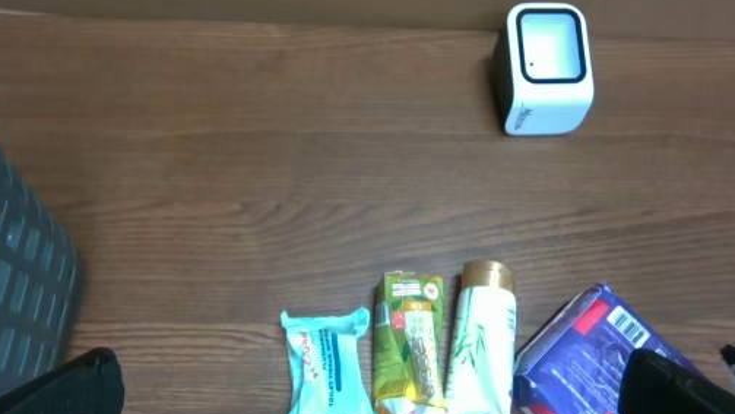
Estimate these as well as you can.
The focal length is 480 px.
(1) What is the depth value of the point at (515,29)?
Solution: 49.6 cm
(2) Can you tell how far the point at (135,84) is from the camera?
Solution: 53.0 cm
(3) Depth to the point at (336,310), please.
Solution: 43.7 cm
